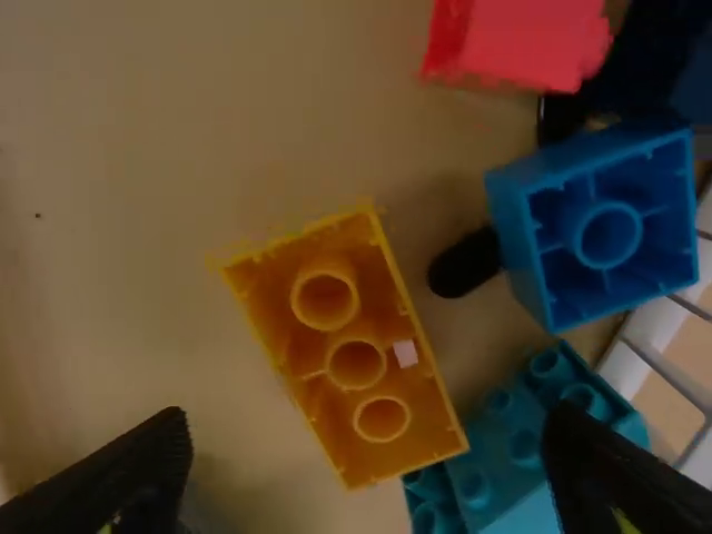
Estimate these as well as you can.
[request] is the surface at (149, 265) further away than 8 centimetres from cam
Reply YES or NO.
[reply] YES
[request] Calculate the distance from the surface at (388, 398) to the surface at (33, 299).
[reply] roughly 9.5 centimetres
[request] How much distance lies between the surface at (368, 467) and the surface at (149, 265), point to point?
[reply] 7.7 centimetres or so.
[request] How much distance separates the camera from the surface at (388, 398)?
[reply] Approximately 10.5 centimetres.
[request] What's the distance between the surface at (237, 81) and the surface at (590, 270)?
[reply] Looks like 9.1 centimetres.
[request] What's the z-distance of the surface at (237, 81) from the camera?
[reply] Roughly 9.8 centimetres.
